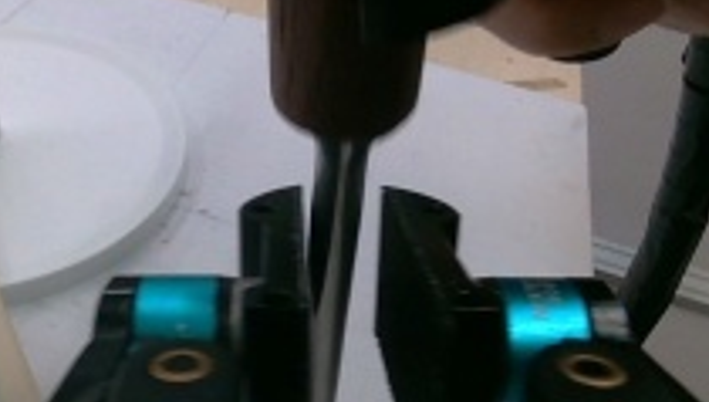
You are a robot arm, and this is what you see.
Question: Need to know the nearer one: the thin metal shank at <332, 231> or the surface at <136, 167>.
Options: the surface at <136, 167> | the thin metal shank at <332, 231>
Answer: the thin metal shank at <332, 231>

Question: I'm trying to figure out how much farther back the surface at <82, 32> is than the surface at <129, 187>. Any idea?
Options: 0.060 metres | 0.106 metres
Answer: 0.106 metres

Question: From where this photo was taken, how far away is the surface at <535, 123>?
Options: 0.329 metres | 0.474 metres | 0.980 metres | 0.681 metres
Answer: 0.474 metres

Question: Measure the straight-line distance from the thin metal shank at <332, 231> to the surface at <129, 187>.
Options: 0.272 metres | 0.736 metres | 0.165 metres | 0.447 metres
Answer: 0.272 metres

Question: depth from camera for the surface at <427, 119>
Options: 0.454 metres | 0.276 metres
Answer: 0.454 metres

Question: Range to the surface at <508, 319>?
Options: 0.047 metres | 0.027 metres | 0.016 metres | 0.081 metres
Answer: 0.081 metres

